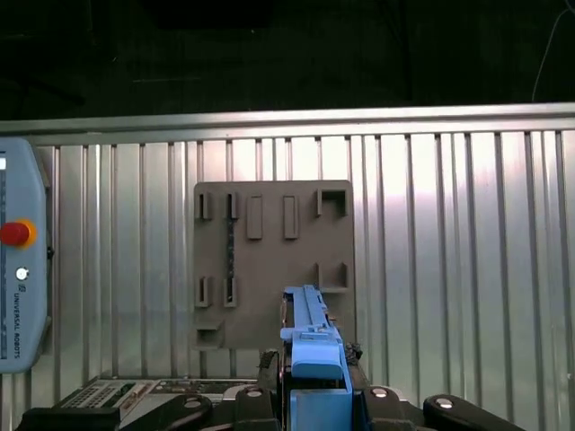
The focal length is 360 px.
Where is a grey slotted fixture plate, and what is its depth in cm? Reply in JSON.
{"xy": [292, 224], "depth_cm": 45.3}
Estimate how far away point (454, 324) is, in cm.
46.2
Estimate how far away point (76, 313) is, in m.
0.47
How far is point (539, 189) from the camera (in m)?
0.47
